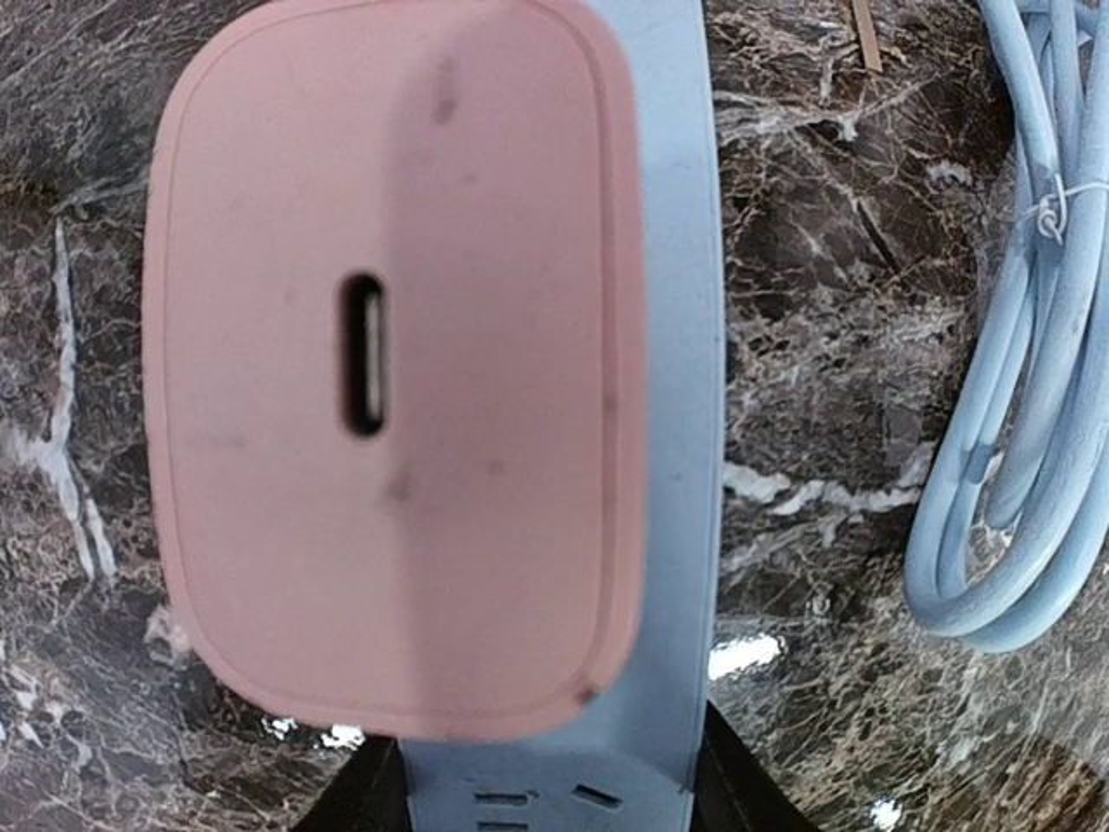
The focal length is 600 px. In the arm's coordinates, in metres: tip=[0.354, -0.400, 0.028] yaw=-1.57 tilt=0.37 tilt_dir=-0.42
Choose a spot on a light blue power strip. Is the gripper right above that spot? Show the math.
Light blue power strip: at (614, 770)
Going straight down, the gripper lands at: (554, 732)
Error right in the image ~ 0.006 m
Error up in the image ~ 0.002 m
Image right, in the arm's axes = (cos(yaw), sin(yaw)) = (cos(-1.57), sin(-1.57)) = (0.001, -1.000)
Image up, in the arm's axes = (-sin(yaw), cos(yaw)) = (1.000, 0.001)
Move = error right * image right + error up * image up = 0.006 * (0.001, -1.000) + 0.002 * (1.000, 0.001) = (0.002, -0.006) m
Goal = tip + move = (0.354, -0.400) + (0.002, -0.006) = (0.356, -0.406) m
Length of the move = sqrt(0.002**2 + (-0.006)**2) = 0.006 m
Lined up (within 0.02 m)? 0.006 < 0.02, so yes
